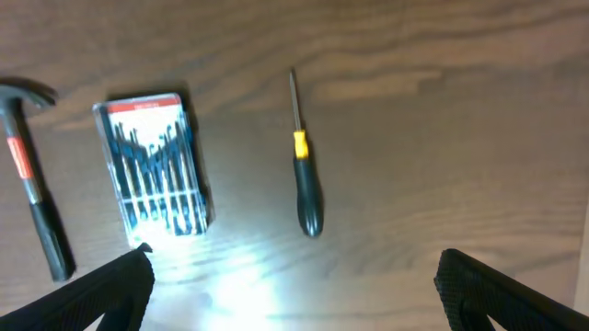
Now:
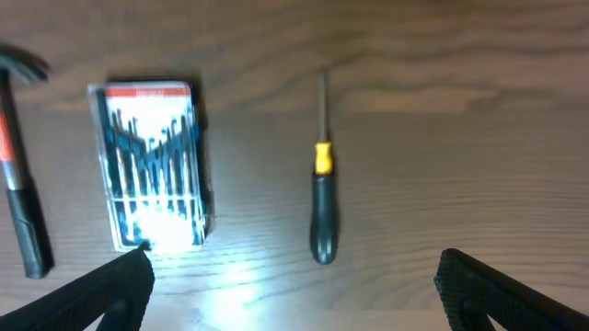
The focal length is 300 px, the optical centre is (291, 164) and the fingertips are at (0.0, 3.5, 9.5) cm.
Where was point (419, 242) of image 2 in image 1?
[396, 209]
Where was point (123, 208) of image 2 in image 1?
[133, 208]
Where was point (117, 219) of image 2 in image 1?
[128, 218]
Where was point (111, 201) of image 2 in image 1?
[122, 203]
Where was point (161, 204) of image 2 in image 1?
[165, 201]
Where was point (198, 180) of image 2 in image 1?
[195, 176]
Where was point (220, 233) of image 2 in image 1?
[220, 222]
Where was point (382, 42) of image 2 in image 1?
[338, 40]
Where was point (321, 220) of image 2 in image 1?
[306, 198]
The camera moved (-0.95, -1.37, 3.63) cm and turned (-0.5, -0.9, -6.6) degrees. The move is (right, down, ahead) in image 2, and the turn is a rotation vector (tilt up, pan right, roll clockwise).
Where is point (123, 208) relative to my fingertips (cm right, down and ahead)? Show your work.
Same point in image 1: (133, 208)
Lens distortion: small
With the camera's turn undone = (133, 208) rotated by (0.5, 0.9, 6.6) degrees = (135, 187)
Disparity in y = 187 - 208 = -21 px
Pixels from centre = 187 - 164 = 23 px
Depth = (focal length * move down - pixels from centre * move ahead) / disparity = (300 * (-1.37) - 23 * 3.63) / (-21) = (-411 - 83.49) / (-21) = -494.49 / (-21) = 23.5 cm
Right of the camera = (x - centre x) * depth / focal length = (123 - 291) * 23.5 / 300 = -13.2 cm
Down from the camera = (y - centre y) * depth / focal length = (208 - 164) * 23.5 / 300 = 3.4 cm
From the fingertips = (right, down, depth) - fingertips = (-13.2, 3.4, 23.5) - (0.0, 3.5, 9.5) = (-13.2, -0.1, 14.0) cm
Would closing now pinch that exact spot? no
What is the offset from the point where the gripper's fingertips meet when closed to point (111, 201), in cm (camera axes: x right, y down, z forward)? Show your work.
Same point in image 1: (122, 203)
Lens distortion: small
With the camera's turn undone = (122, 203) rotated by (0.5, 0.9, 6.6) degrees = (125, 181)
Disparity in y = 181 - 201 = -20 px
Pixels from centre = 181 - 164 = 17 px
Depth = (focal length * move down - pixels from centre * move ahead) / disparity = (300 * (-1.37) - 17 * 3.63) / (-20) = (-411 - 61.71) / (-20) = -472.71 / (-20) = 23.6 cm
Right of the camera ≈ -14.3 cm
Down from the camera ≈ 3.0 cm
From the fingertips = (right, down, depth) - fingertips = (-14.3, 3.0, 23.6) - (0.0, 3.5, 9.5) = (-14.3, -0.5, 14.1) cm
Would closing now pinch that exact spot? no
